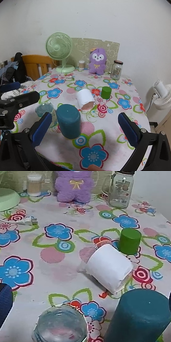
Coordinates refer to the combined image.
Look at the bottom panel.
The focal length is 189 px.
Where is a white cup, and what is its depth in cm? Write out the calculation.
Location: (109, 268)
Edge pixels: (98, 282), (122, 253)
Size in pixels = √((122 - 98)² + (282 - 253)²) = 38 px
Physical size ≈ 6.6 cm
Distance from the camera = focal length × physical size / size in pixels = 189 × 6.6 / 38 = 32.8 cm
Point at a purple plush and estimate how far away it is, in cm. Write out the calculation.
Location: (74, 175)
Edge pixels: (54, 172), (92, 171)
Size in pixels = √((92 - 54)² + (172 - 171)²) = 38 px
Physical size ≈ 13.4 cm
Distance from the camera = focal length × physical size / size in pixels = 189 × 13.4 / 38 = 66.6 cm
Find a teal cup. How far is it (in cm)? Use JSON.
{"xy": [135, 324], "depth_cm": 17.3}
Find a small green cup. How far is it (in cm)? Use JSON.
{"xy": [130, 241], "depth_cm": 42.3}
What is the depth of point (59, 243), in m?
0.441
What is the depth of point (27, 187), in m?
0.650
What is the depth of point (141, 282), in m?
0.359
